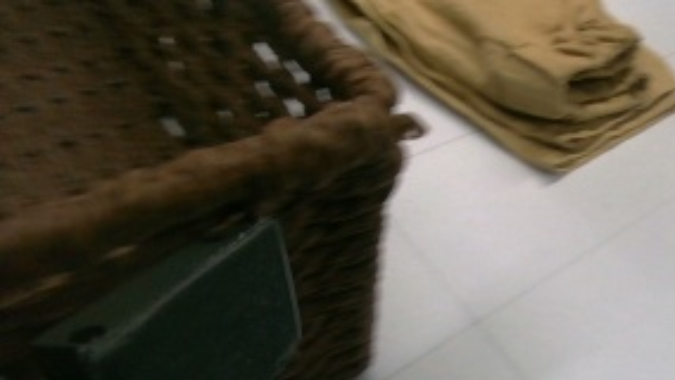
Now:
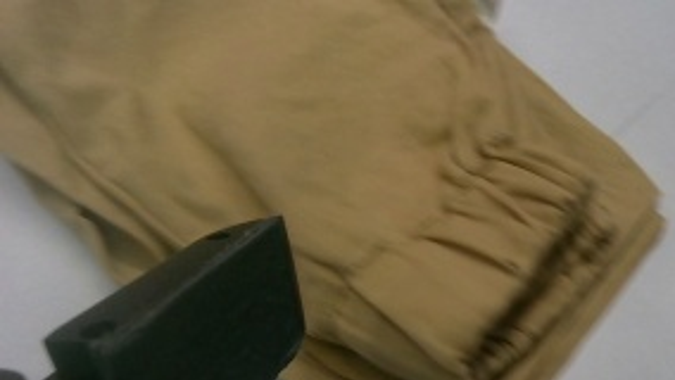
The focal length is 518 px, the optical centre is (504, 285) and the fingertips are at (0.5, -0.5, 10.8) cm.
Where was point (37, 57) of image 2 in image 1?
out of view
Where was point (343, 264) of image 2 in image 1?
[510, 44]
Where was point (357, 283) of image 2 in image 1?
[516, 51]
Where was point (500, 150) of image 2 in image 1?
[590, 24]
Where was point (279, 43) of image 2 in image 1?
out of view
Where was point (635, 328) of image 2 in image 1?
[655, 144]
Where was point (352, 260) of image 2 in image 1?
[515, 44]
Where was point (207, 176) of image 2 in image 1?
[429, 19]
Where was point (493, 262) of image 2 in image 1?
[582, 54]
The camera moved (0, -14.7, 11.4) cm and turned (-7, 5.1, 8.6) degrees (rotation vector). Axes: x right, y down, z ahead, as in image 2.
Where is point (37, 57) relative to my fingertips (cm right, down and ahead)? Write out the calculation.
Match in image 1: out of view, so can't triangulate
Estimated depth ~ 16.1 cm
Right of the camera = (x - centre x) * depth / focal length = (37 - 504) * 16.1 / 518 = -14.5 cm
Down from the camera = (y - centre y) * depth / focal length = (57 - 285) * 16.1 / 518 = -7.1 cm
Offset = (right, down, depth) - fingertips = (-14.5, -7.1, 16.1) - (0.5, -0.5, 10.8) = (-15.0, -6.6, 5.3) cm
Between the fingers? no
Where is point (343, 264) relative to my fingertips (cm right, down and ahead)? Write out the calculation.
Match in image 1: (510, 44)
Lens distortion: small
With the camera's turn undone = (510, 44) rotated by (7, -5.1, -8.6) degrees = (419, -34)
Shift in y = -34 - 264 = -298 px
Pixels from centre = -34 - 285 = -319 px
Depth = (focal length * move down - pixels from centre * move ahead) / shift = (518 * (-14.7) - (-319) * 11.4) / (-298) = (-7614.6 - (-3636.6)) / (-298) = -3978 / (-298) = 13.3 cm
Right of the camera = (x - centre x) * depth / focal length = (343 - 504) * 13.3 / 518 = -4.1 cm
Down from the camera = (y - centre y) * depth / focal length = (264 - 285) * 13.3 / 518 = -0.5 cm
Offset = (right, down, depth) - fingertips = (-4.1, -0.5, 13.3) - (0.5, -0.5, 10.8) = (-4.6, 0.0, 2.5) cm
Between the fingers? no
